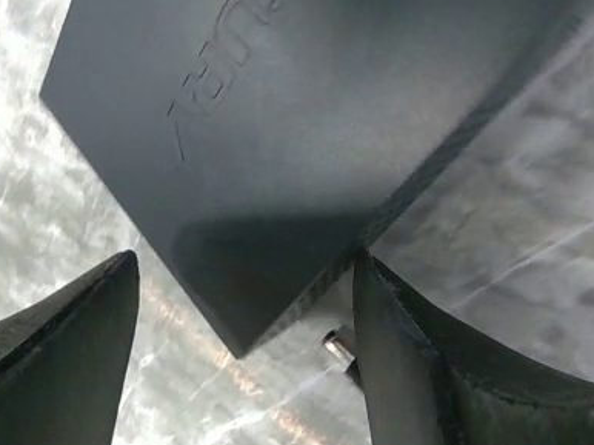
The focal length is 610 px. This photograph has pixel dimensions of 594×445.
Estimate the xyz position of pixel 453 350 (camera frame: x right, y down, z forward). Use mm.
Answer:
(23, 18, 90)

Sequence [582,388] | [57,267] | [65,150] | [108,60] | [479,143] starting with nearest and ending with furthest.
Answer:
1. [582,388]
2. [479,143]
3. [108,60]
4. [65,150]
5. [57,267]

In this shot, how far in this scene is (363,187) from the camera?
0.395 ft

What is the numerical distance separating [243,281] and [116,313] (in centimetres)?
3.4

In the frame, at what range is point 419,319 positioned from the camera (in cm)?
10.3

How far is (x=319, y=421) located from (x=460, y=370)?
0.350 feet

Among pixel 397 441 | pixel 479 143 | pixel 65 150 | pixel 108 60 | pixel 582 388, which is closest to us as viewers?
pixel 582 388

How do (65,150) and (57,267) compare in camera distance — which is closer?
(65,150)

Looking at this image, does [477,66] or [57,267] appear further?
[57,267]

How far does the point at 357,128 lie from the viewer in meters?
0.117

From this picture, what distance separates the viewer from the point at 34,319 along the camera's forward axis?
98 mm

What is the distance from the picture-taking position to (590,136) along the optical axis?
0.117 m

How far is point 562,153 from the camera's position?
121 millimetres

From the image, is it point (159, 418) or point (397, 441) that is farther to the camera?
point (159, 418)

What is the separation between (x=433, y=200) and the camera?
0.457 ft

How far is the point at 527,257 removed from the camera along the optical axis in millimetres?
131

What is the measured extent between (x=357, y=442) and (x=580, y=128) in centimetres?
10.3

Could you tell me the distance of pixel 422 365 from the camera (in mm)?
85

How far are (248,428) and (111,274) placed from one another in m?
0.095

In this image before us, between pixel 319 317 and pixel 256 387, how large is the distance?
0.039m

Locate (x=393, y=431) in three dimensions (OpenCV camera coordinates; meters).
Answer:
(0.016, 0.035, 0.104)

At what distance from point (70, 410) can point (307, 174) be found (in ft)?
0.208

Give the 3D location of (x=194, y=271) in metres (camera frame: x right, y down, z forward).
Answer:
(-0.027, 0.013, 0.159)
